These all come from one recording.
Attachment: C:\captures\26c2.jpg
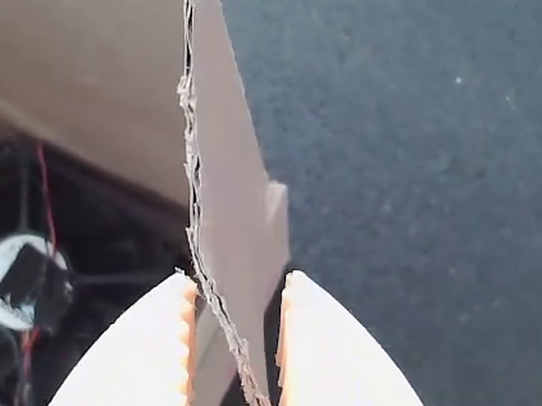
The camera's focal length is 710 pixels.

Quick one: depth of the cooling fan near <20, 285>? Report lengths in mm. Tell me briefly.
The camera is 257 millimeters from the cooling fan near <20, 285>.
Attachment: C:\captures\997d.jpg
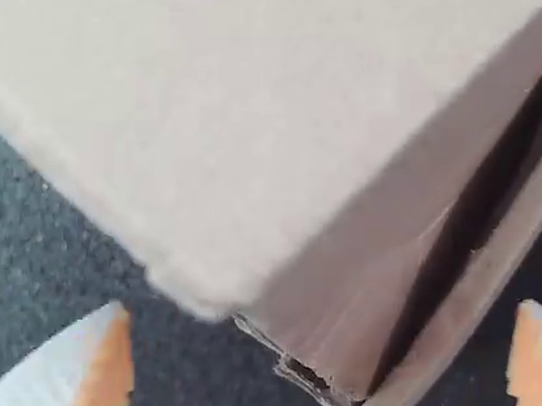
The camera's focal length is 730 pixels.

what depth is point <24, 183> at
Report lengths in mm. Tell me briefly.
It's about 260 millimeters away.
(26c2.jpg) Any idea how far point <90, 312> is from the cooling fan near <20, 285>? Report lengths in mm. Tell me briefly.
Roughly 29 millimeters in a straight line.
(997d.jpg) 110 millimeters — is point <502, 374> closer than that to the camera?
No
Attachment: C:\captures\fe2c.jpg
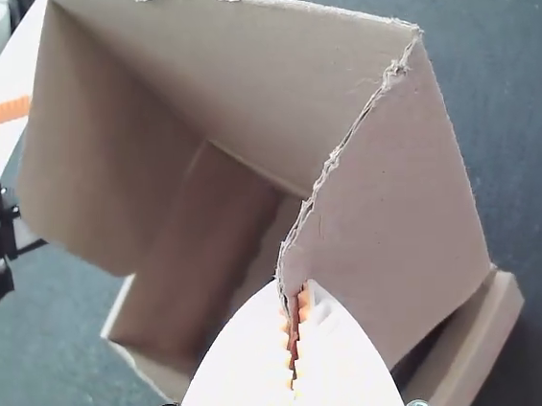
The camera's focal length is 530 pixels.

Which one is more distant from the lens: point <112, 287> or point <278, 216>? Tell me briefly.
Point <112, 287> is further.
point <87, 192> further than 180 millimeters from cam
Yes
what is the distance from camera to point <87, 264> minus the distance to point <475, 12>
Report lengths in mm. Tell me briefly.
Around 77 millimeters deeper.
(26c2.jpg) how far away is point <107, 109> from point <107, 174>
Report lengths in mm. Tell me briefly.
About 64 millimeters, straight-line.
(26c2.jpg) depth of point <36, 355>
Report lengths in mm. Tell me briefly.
It's about 251 millimeters away.
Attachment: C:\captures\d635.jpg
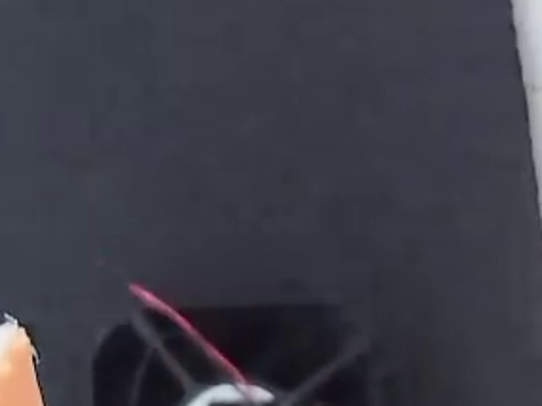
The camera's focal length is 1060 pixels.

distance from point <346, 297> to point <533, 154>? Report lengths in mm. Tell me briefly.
I'd say 100 millimeters.
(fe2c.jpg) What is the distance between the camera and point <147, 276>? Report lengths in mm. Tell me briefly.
I'd say 287 millimeters.
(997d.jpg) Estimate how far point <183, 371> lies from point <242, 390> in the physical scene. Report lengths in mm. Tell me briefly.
Estimated: 21 millimeters.
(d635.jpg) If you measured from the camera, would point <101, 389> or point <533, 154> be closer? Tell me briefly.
It looks like point <101, 389> is nearer.
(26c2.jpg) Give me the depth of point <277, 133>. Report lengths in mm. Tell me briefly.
312 millimeters, roughly.
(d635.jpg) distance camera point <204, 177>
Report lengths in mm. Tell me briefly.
Maybe 377 millimeters.
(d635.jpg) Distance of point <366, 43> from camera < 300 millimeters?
No
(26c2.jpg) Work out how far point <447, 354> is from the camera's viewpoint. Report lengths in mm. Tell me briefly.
It's roughly 274 millimeters from the lens.
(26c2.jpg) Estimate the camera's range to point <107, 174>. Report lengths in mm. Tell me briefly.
I'd say 281 millimeters.
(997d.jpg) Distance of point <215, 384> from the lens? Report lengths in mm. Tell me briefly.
Its depth is about 224 millimeters.
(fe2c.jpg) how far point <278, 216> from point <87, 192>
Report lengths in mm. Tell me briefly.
It's about 134 millimeters.
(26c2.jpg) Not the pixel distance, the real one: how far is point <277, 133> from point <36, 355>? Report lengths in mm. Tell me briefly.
About 141 millimeters, straight-line.
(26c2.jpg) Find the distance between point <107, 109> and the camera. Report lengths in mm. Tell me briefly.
222 millimeters, roughly.
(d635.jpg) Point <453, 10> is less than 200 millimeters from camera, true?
No
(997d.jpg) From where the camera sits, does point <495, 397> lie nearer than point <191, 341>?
Yes
